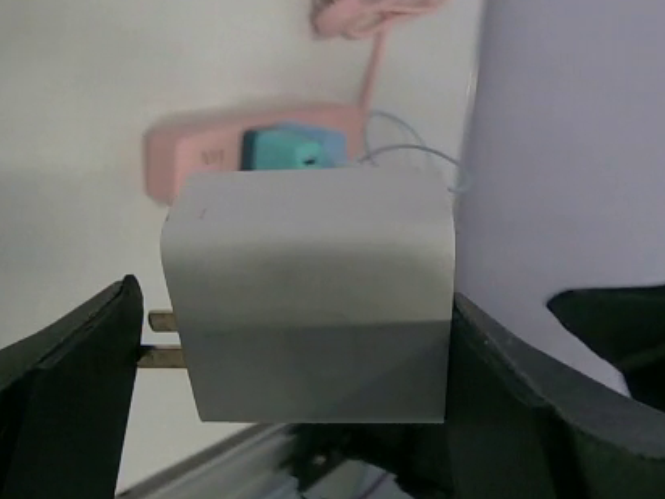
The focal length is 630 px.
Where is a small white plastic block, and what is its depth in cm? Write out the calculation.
Pixel: (309, 302)
Edges: (170, 292), (452, 292)
Apparent size = 452 − 170 = 282 px
Real size ≈ 5.4 cm
Distance = focal length × real size / apparent size = 630 × 5.4 / 282 = 12.1 cm
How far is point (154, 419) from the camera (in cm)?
41.7
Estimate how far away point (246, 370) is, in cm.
13.2
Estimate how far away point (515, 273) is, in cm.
83.7
